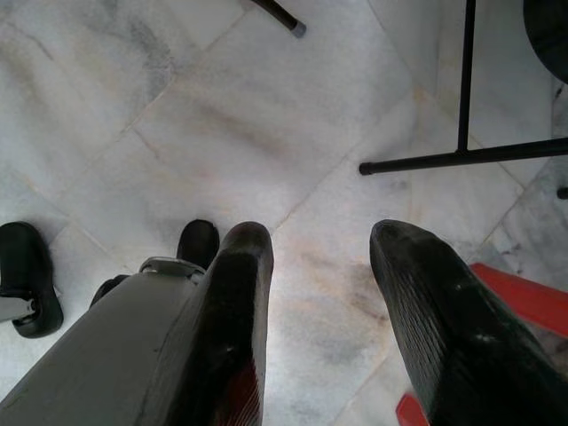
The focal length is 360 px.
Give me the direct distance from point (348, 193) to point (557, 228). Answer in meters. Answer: The vector from point (348, 193) to point (557, 228) has a length of 0.445 m.
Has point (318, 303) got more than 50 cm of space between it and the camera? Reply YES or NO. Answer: YES
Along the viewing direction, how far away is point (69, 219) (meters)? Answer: Point (69, 219) sits 0.605 m from the camera.
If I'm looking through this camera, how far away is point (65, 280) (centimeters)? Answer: From the viewpoint of this photo, point (65, 280) is 60.0 cm away.
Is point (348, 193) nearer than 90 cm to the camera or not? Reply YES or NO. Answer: YES
